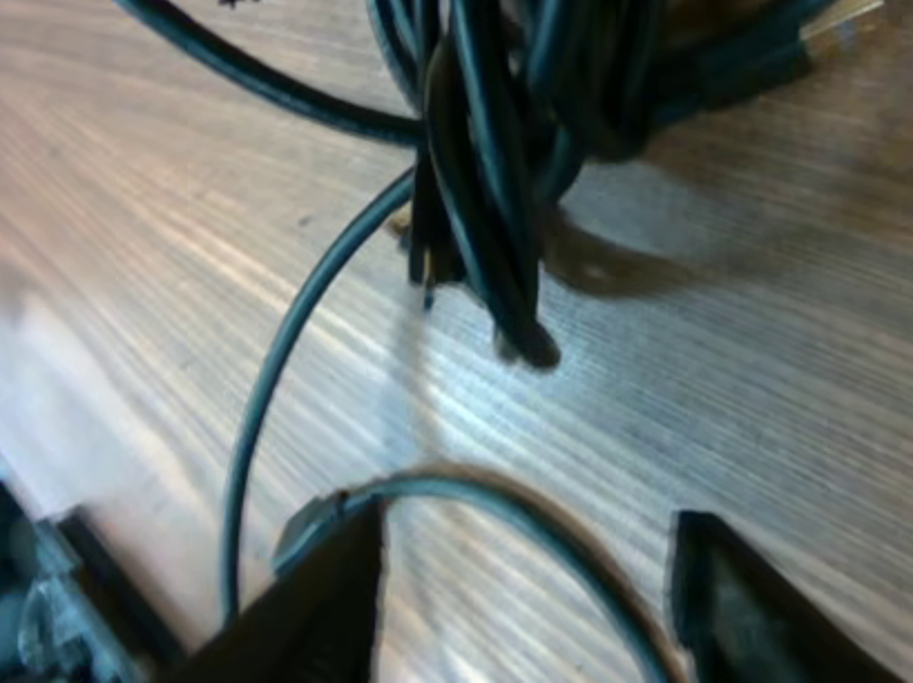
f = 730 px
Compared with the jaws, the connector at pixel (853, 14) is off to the right.
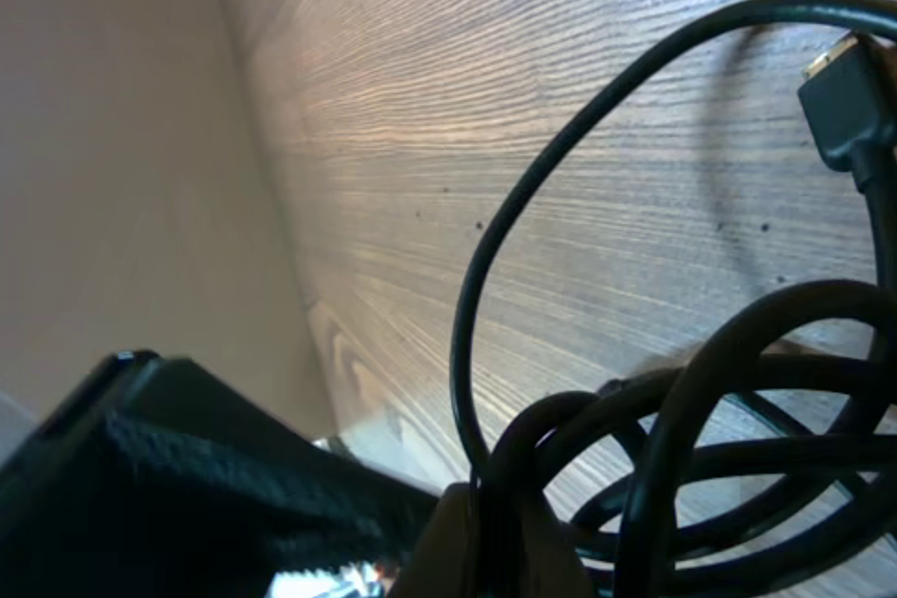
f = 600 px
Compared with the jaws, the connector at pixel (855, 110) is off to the right.
